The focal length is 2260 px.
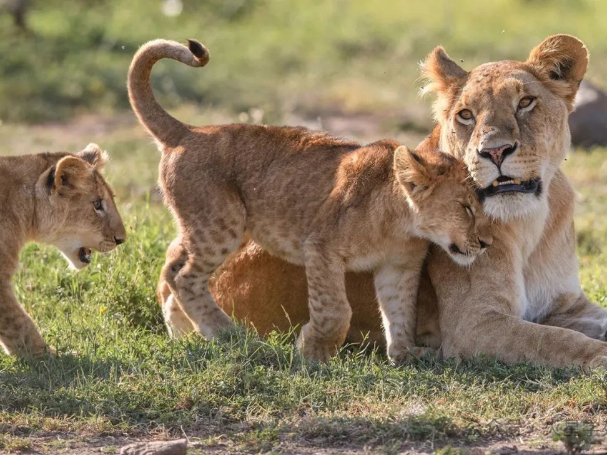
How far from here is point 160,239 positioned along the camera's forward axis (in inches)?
513

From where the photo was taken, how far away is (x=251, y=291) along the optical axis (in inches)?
437

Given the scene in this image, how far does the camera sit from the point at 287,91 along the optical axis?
27.5 metres

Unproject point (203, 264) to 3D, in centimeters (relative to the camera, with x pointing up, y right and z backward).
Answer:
(-17, -47, -1065)

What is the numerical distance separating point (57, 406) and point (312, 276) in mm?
1600

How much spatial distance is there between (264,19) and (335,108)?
9.96m

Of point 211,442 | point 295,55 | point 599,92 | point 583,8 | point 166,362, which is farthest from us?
point 583,8

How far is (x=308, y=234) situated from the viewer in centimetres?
1023

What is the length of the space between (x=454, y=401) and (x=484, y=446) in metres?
0.81

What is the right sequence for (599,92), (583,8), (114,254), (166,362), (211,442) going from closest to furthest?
(211,442), (166,362), (114,254), (599,92), (583,8)

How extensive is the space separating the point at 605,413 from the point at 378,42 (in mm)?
24795

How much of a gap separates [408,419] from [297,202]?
8.28 ft

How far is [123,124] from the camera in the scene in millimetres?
24766

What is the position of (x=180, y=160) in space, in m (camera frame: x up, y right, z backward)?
(0.32, -0.59, -10.79)

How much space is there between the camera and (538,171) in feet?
30.7

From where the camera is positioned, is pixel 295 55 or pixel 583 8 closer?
pixel 295 55

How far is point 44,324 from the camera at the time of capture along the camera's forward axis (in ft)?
37.9

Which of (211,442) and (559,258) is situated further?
(559,258)

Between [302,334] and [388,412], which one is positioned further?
[302,334]

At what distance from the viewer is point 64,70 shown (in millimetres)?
27547

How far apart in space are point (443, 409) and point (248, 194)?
2652 mm

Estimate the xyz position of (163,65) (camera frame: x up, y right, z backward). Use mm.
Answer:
(1962, -1687, -27344)

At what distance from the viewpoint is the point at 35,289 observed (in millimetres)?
12633
